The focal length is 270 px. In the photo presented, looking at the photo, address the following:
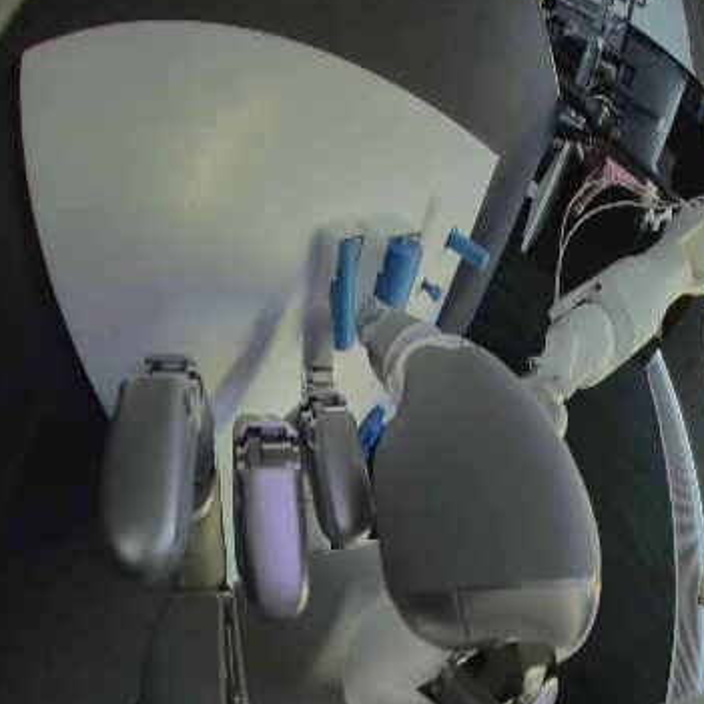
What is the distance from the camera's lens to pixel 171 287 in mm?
85

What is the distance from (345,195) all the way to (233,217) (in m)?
0.06

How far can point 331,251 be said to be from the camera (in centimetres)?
14.4

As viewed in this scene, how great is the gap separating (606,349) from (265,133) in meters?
0.41

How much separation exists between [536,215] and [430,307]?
1.38 meters

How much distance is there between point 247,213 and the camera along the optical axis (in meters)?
0.10

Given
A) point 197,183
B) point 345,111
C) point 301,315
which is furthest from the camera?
point 301,315

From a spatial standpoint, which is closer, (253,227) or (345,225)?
(253,227)

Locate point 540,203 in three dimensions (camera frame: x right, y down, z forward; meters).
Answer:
(0.988, -0.667, 1.147)

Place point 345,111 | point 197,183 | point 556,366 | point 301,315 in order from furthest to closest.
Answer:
point 556,366
point 301,315
point 345,111
point 197,183

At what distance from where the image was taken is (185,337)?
0.323 ft

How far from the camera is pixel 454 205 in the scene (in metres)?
0.24

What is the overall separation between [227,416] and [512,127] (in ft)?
1.30

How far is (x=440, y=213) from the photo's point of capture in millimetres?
223

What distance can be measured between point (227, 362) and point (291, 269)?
0.05 metres

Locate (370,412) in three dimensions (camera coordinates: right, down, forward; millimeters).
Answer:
(23, 62, 340)

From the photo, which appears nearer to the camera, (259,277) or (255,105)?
(255,105)

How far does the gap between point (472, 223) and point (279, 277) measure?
0.28m

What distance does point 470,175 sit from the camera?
0.24 metres

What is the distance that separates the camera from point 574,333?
0.28m

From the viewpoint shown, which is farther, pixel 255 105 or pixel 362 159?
pixel 362 159

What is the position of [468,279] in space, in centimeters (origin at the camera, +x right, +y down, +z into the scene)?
(21.3, -11.1, 46.2)

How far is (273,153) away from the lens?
0.303 ft
